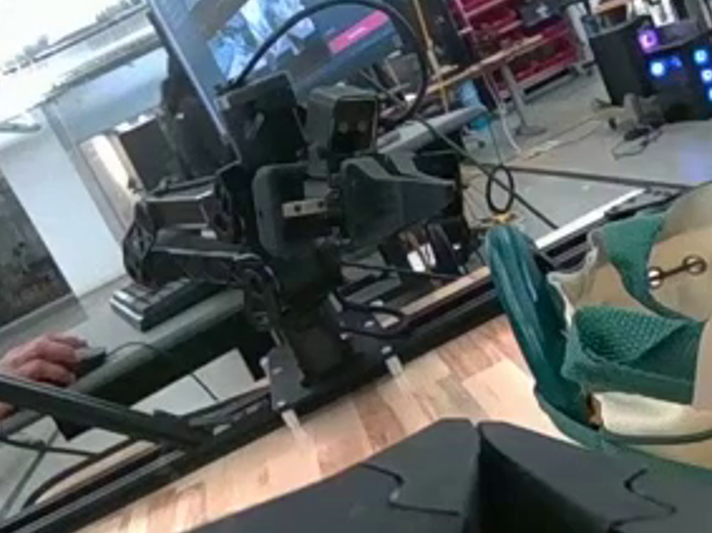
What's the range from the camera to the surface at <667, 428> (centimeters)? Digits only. 24.5
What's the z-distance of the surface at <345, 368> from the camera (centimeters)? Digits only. 76.5
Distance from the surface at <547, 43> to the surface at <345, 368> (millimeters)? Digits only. 4924
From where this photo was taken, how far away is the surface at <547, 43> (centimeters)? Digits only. 528.3
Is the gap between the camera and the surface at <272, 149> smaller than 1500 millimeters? yes
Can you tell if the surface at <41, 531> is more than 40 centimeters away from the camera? yes
